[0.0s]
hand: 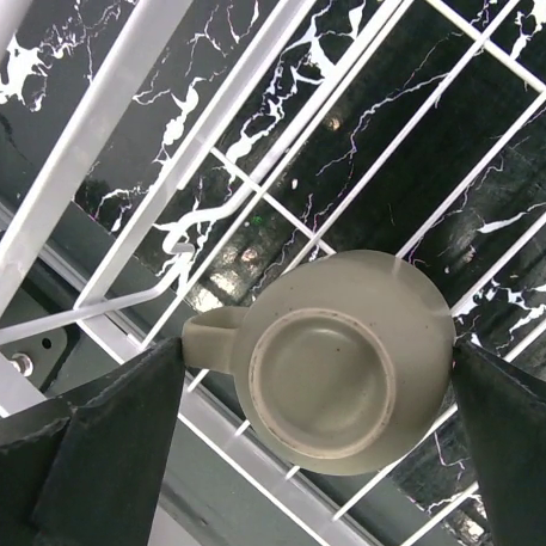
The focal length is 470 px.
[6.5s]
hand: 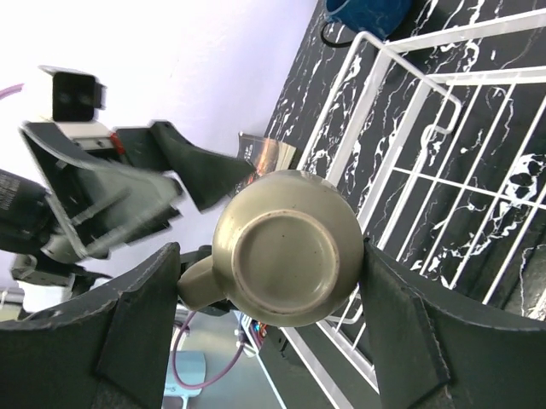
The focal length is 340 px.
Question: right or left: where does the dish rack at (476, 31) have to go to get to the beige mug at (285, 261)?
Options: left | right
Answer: left

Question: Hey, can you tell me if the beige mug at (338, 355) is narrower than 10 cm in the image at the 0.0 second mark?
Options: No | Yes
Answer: Yes

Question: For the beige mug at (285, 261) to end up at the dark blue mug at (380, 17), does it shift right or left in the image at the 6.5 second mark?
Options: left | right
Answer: right

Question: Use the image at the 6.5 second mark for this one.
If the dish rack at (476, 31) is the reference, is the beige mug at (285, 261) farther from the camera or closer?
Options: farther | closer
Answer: closer

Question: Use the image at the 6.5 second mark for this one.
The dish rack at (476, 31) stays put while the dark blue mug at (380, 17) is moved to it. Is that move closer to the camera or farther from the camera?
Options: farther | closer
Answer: closer

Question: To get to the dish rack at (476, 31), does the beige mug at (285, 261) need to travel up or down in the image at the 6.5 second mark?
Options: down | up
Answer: up

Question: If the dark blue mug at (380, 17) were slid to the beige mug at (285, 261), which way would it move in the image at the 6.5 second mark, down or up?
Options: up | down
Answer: down

